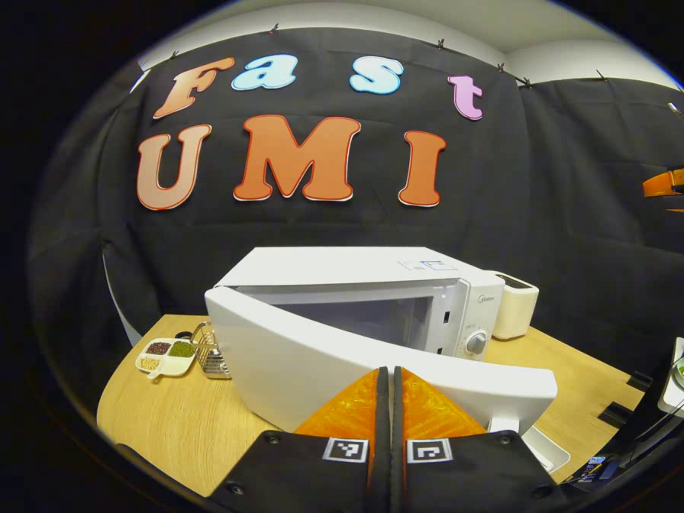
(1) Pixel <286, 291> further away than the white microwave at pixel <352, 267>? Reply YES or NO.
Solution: NO
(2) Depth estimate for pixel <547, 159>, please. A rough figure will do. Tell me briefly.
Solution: Its depth is about 0.75 m.
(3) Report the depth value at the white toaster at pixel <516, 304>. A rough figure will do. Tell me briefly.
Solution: 0.49 m from the camera.
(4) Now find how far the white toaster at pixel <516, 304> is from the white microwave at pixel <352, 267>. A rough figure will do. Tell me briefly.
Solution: About 0.45 m.
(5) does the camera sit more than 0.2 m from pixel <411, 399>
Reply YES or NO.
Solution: NO
